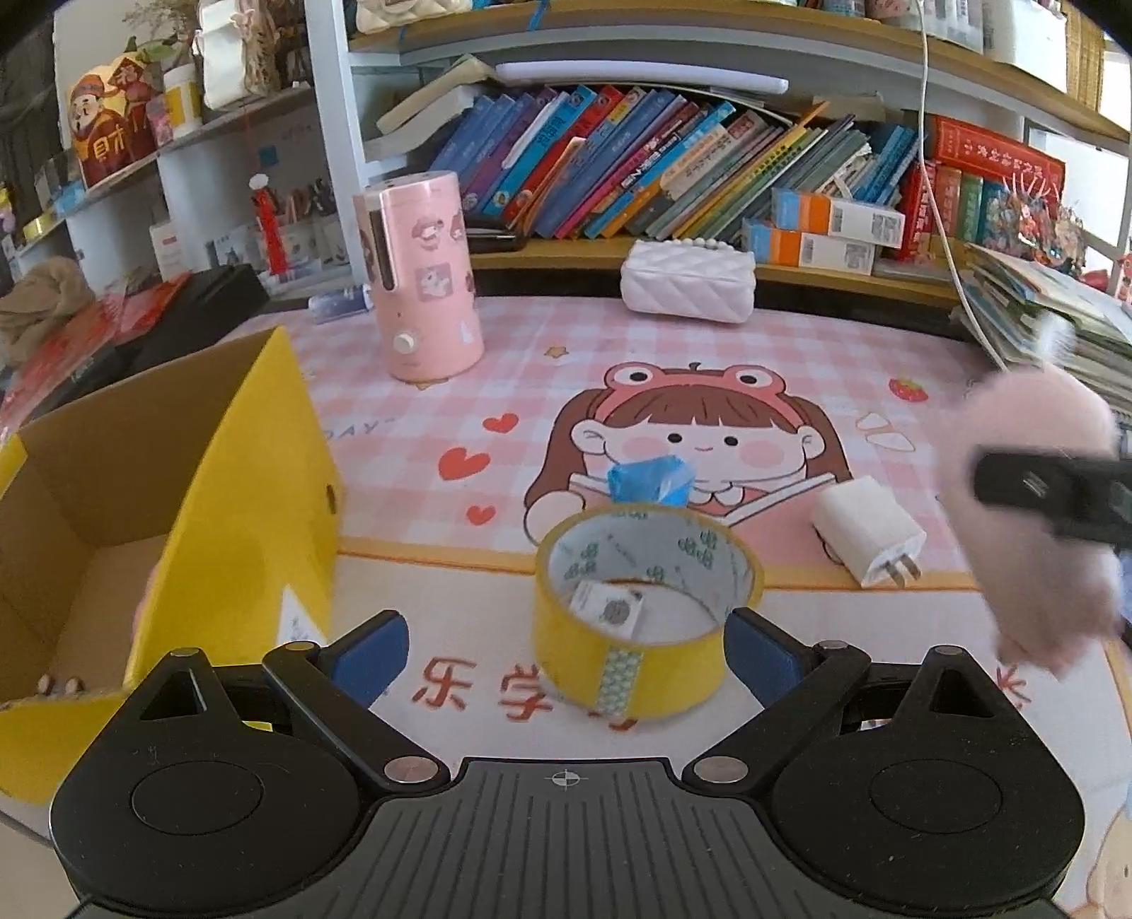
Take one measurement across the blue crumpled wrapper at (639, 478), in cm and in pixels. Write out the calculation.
Real span ≈ 4.7 cm
Opposite edges: (606, 476), (694, 482)
Apparent span = sqrt((694 - 606)^2 + (482 - 476)^2) = 88 px
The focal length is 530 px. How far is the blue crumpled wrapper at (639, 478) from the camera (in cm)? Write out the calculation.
Distance = focal length * real span / apparent span = 530 * 4.7 / 88 = 28.3 cm
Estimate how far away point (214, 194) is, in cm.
65.9
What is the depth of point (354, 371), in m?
0.443
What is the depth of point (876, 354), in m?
0.422
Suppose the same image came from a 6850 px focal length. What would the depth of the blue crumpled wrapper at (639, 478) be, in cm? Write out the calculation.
Distance = focal length * real span / apparent span = 6850 * 4.7 / 88 = 365.9 cm
